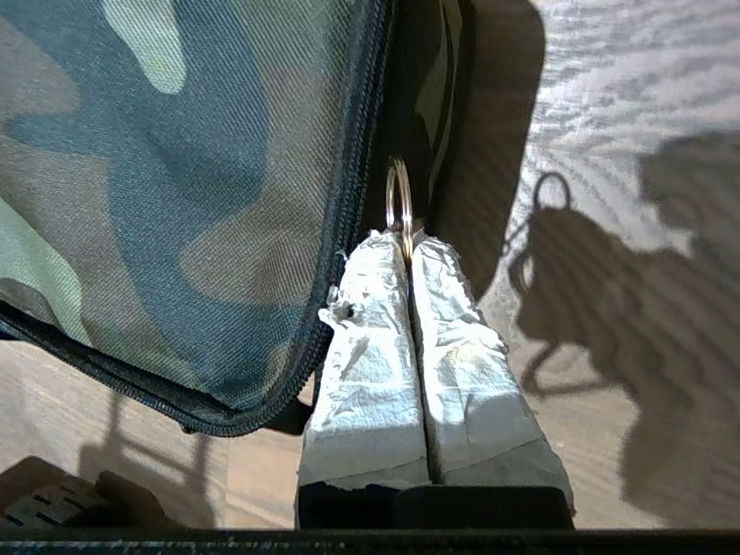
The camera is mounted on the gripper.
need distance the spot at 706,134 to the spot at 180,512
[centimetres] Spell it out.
forty-eight centimetres
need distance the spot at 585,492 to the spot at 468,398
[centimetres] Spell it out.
twenty-seven centimetres
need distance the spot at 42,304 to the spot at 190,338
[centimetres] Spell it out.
eight centimetres
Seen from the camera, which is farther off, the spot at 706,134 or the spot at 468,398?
the spot at 706,134
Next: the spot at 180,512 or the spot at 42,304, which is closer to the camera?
the spot at 42,304
